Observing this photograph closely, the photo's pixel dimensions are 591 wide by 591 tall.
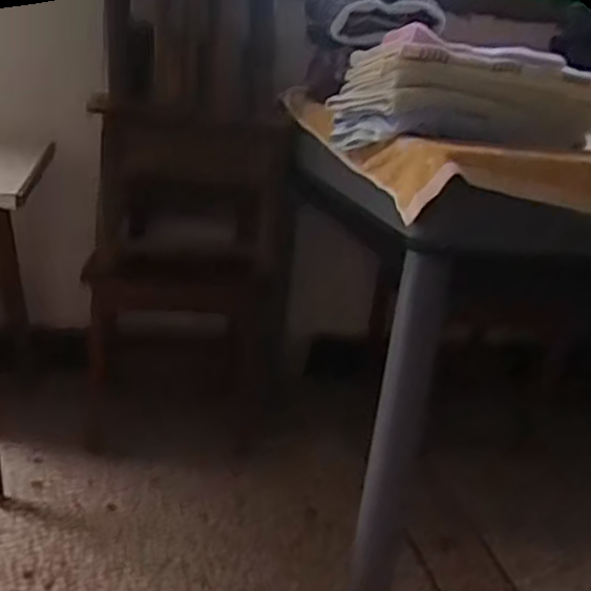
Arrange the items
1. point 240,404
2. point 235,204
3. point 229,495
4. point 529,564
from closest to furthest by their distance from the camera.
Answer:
point 529,564, point 229,495, point 235,204, point 240,404

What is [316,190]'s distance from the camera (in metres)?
2.14

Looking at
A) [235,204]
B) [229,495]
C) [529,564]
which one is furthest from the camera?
[235,204]

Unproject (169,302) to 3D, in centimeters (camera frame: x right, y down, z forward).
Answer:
(-34.5, 2.0, 198.5)

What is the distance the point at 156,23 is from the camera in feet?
5.57

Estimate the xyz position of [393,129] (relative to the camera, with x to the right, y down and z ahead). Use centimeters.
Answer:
(13.7, -23.3, 102.6)

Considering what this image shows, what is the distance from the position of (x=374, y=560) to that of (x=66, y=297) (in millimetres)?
1237

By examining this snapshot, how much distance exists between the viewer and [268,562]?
4.331ft

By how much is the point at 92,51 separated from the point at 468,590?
1457 millimetres

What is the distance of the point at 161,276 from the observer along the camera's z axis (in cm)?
195.7

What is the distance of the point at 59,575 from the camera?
1.24 metres

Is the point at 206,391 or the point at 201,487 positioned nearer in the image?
the point at 201,487

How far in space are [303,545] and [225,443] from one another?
2.243ft

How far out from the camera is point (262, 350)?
1.92 m

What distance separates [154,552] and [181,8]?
3.879 feet

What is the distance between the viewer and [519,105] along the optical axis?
1107 millimetres

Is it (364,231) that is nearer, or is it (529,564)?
(529,564)

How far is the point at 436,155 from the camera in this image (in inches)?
36.53

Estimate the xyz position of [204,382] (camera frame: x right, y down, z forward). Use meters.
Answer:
(-0.255, 0.243, 2.019)

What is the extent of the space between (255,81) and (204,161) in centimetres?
22.6

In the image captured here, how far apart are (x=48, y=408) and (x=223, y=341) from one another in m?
0.52

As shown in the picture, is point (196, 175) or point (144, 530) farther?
point (196, 175)

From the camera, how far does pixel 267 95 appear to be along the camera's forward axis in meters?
1.71
